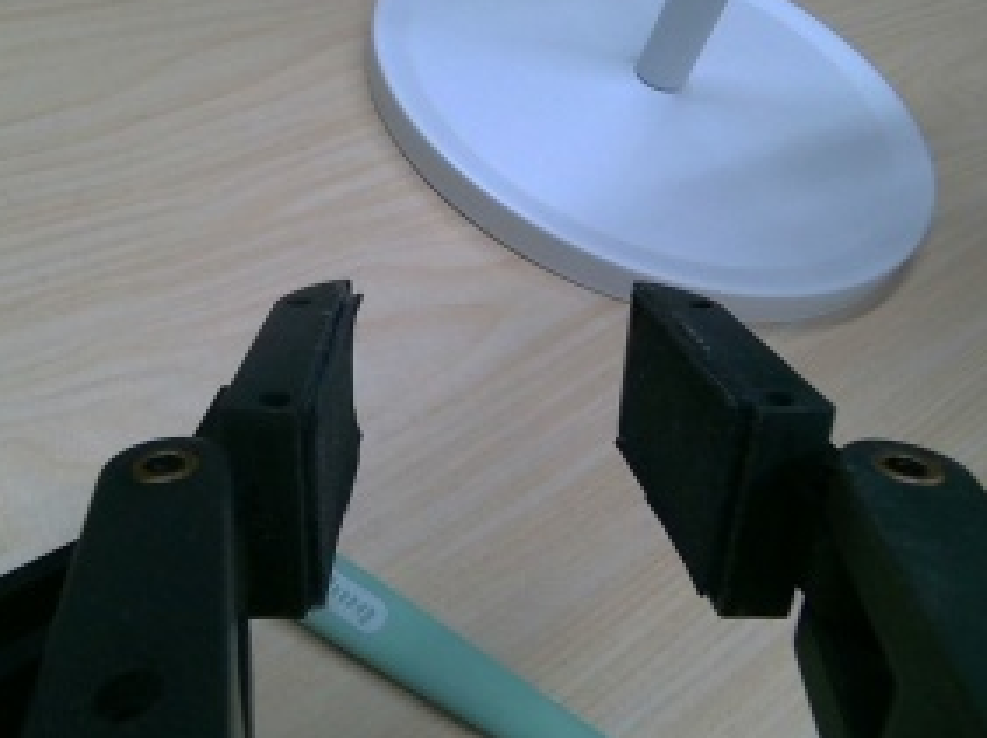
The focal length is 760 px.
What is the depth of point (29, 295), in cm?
18.3
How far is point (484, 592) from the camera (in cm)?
16.2
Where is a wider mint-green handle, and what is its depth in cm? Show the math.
Position in the image: (372, 620)
Opposite edges: (455, 716), (489, 659)
Span in the image = √((489 - 455)² + (716 - 659)²) = 66 px
True span ≈ 1.2 cm
Depth = focal length · true span / span in the image = 760 · 1.2 / 66 = 13.8 cm
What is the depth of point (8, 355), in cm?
17.3
